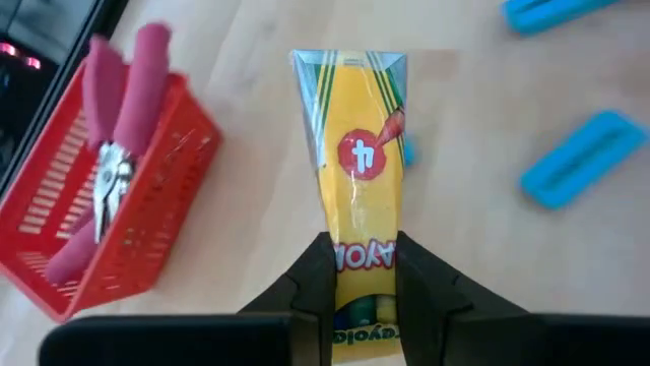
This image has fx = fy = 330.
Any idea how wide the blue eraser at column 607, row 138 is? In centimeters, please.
2.2 centimeters
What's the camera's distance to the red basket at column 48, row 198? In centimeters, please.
About 23.6 centimeters from the camera.
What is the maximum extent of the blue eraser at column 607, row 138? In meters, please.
Around 0.053 meters long.
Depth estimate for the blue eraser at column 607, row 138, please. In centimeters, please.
Somewhere near 14.5 centimeters.
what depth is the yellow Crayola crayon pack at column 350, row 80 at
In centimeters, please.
9.5 centimeters, roughly.
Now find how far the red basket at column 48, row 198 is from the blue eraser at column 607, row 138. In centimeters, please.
Approximately 34.2 centimeters.
